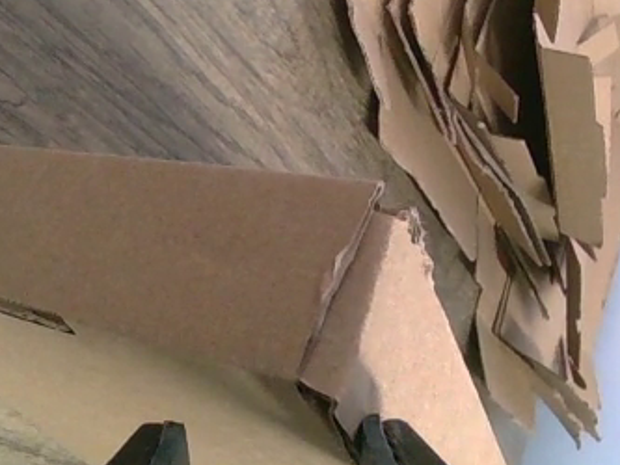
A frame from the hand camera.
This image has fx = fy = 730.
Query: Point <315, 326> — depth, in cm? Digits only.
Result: 8.8
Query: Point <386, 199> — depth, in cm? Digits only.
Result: 39.2
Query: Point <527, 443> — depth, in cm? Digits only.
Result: 76.2
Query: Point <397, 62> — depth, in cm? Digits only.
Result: 36.7
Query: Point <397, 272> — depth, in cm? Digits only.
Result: 9.9
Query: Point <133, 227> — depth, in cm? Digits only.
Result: 10.9
